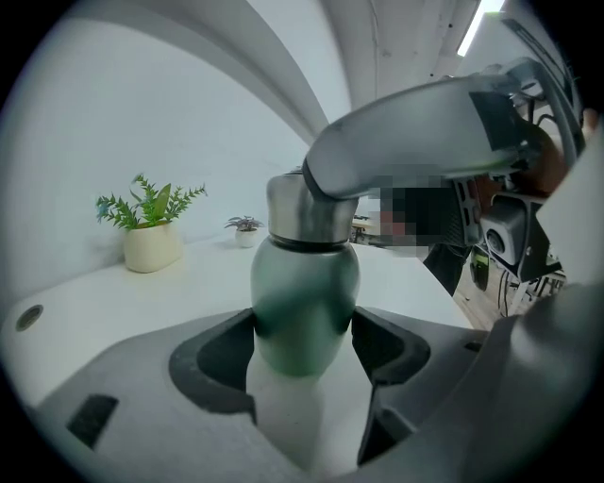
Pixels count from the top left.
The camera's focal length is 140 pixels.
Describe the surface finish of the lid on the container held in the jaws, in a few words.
Smooth, silvery metallic
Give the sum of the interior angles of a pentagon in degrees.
540 degrees
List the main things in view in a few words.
Lidded container, grippers, two potted plants, table
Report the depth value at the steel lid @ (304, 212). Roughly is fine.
59 millimeters.
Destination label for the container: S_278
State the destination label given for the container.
S_278
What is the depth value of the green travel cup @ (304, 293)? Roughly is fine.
61 millimeters.
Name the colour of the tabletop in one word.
White
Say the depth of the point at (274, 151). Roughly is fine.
642 millimeters.
